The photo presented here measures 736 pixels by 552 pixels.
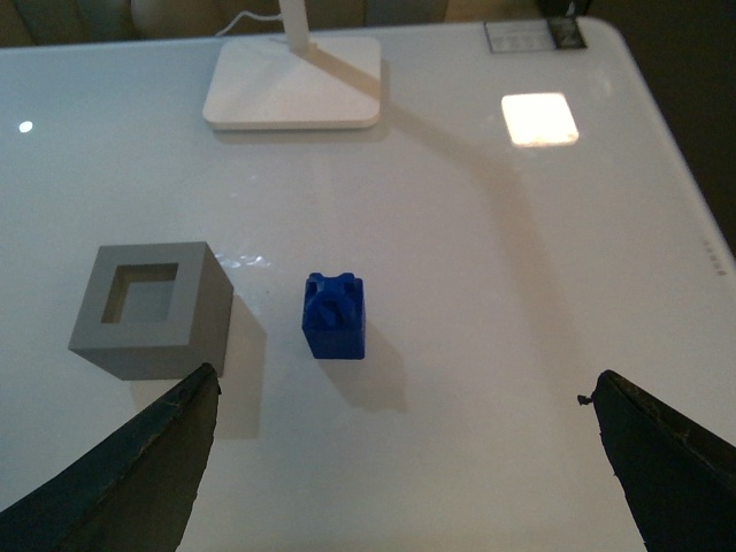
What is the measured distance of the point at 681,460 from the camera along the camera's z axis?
0.075 metres

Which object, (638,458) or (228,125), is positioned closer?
(638,458)

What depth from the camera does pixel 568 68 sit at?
0.600 metres

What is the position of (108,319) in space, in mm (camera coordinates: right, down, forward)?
(-194, 28, 339)

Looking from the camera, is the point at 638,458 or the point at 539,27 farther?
the point at 539,27

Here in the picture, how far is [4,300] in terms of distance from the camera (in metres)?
0.439

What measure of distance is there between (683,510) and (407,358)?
327 mm

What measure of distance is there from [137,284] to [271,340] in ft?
0.394

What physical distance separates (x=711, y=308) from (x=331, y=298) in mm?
355

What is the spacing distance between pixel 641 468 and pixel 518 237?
0.405m

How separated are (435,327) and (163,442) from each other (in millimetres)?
353

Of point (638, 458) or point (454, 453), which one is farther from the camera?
point (454, 453)

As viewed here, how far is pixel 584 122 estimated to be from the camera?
21.68 inches

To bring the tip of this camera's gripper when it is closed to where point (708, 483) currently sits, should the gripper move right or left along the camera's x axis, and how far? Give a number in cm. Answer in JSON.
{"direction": "right", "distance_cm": 4.5}

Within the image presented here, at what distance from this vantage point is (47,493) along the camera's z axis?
0.207 feet

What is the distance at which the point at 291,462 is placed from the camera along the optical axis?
1.179ft

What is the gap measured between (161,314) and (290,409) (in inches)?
5.03

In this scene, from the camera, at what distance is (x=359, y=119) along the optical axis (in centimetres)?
52.9

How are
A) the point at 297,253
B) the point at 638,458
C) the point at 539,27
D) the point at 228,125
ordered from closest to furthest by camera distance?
the point at 638,458
the point at 297,253
the point at 228,125
the point at 539,27

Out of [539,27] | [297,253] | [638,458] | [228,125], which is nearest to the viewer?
[638,458]

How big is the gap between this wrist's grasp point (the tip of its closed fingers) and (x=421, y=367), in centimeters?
30.3

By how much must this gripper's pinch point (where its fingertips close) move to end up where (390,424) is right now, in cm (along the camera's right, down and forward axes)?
(1.0, 9.5, 27.2)

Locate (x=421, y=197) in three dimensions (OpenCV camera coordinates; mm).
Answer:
(58, -91, 498)

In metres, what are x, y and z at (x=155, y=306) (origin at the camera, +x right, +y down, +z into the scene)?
(-0.164, 0.020, 0.353)

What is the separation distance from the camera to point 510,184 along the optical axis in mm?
506

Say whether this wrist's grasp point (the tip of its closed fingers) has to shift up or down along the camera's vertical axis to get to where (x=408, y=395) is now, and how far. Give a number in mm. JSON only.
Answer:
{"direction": "down", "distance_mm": 73}

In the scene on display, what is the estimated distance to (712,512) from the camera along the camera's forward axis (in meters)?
0.070
